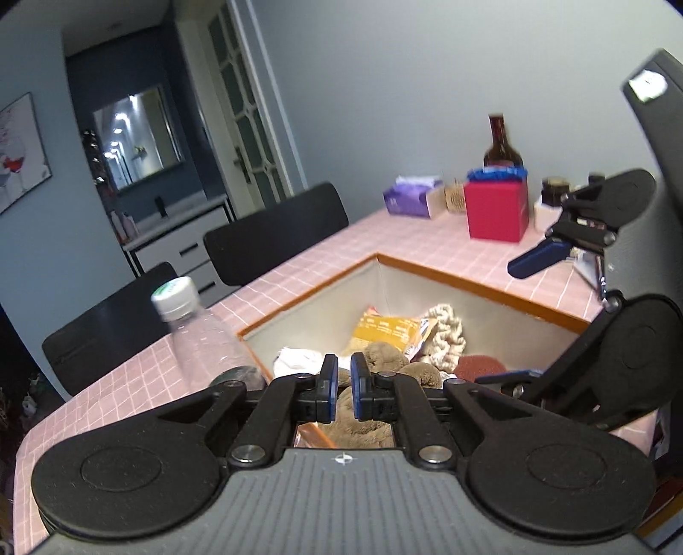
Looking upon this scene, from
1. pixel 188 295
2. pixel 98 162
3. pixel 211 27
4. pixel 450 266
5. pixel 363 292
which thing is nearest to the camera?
pixel 188 295

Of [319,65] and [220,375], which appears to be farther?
[319,65]

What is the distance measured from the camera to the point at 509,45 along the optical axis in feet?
1.57

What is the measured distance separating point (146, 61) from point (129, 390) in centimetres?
256.2

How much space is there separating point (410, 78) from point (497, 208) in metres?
0.45

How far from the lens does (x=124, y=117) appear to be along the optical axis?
67.97 inches

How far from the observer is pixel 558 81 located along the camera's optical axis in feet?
1.48

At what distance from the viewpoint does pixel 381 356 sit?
29.1 centimetres

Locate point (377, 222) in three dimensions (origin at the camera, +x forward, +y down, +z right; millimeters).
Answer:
(886, -175, 93)

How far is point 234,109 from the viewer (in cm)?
165.6

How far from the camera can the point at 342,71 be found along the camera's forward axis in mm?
859

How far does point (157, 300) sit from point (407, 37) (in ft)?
2.79

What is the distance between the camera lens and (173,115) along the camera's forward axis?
2.00m

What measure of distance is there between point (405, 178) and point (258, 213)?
445 millimetres

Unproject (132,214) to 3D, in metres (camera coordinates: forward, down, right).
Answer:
(1.994, -0.536, -1.611)

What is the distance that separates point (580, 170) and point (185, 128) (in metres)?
2.53

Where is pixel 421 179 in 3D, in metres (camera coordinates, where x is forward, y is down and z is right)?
(0.854, -0.298, 0.217)

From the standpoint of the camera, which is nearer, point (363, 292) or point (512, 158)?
point (363, 292)

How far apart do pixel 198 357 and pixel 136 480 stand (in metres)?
0.19

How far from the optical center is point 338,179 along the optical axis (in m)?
1.17

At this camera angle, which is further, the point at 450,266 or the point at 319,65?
the point at 319,65

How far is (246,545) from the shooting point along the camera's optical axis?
0.04 metres

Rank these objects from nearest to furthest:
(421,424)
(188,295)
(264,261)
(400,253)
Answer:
(421,424) < (188,295) < (400,253) < (264,261)
